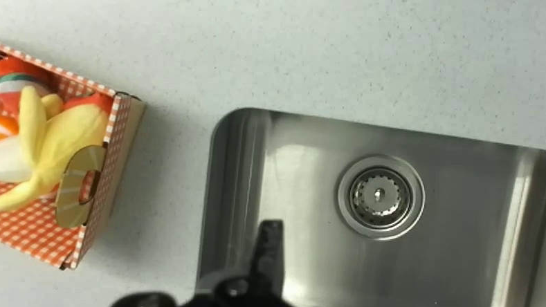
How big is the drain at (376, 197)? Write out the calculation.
Real size ≈ 11.5 cm
Endpoints: (338, 197), (422, 197)
Size in the image = 422 - 338 = 84 px
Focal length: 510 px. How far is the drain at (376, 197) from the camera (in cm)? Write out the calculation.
Distance from the camera = focal length · real size / size in the image = 510 · 11.5 / 84 = 69.8 cm
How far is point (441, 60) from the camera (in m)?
0.508
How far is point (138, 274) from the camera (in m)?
0.586
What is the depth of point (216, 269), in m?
0.671
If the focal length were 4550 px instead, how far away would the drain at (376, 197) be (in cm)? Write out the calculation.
Distance from the camera = focal length · real size / size in the image = 4550 · 11.5 / 84 = 622.9 cm
